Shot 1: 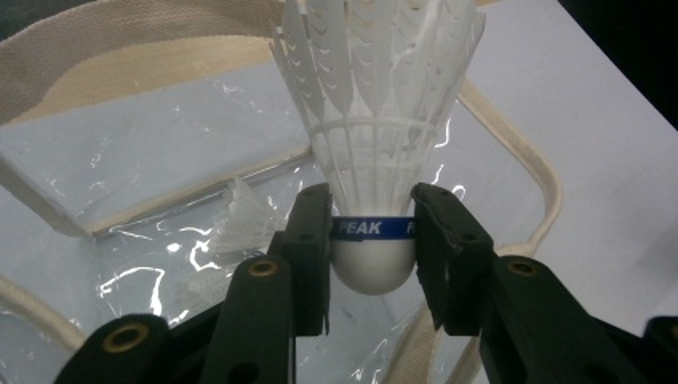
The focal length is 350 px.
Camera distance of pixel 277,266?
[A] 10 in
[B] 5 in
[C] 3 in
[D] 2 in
C
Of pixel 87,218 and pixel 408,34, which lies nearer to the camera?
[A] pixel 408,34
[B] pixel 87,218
A
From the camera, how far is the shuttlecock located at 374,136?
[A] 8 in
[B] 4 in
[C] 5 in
B
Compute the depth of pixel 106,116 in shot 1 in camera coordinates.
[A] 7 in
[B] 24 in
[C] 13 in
C
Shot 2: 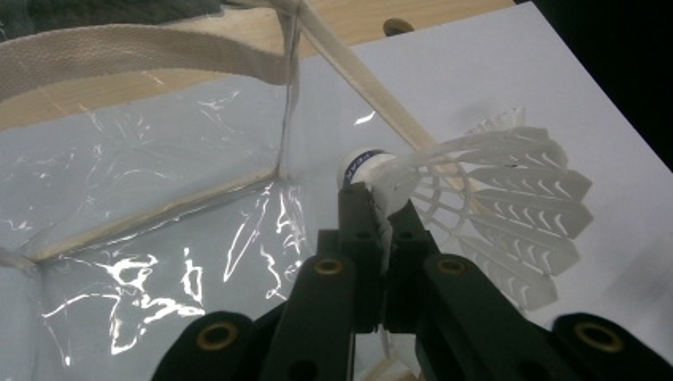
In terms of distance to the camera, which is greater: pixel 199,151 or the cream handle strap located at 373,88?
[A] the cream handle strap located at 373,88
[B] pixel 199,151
B
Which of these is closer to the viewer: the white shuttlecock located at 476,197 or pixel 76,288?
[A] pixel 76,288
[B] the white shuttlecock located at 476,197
B
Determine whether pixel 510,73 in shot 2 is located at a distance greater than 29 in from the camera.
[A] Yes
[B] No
B
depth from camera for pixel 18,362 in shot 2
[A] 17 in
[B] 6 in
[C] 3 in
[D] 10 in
D
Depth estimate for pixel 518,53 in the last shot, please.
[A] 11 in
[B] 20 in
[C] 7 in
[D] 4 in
B
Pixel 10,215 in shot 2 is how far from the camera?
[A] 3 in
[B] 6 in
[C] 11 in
C
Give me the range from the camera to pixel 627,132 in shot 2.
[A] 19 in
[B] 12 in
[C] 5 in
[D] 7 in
A
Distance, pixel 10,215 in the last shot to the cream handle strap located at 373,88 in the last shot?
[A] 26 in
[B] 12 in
B
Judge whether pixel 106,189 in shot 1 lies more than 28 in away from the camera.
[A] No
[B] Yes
A
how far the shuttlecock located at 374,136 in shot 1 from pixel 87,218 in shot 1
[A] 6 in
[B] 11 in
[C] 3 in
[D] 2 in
B
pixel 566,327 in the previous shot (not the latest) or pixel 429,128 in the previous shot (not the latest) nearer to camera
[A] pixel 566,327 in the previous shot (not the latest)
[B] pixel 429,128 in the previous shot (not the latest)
A
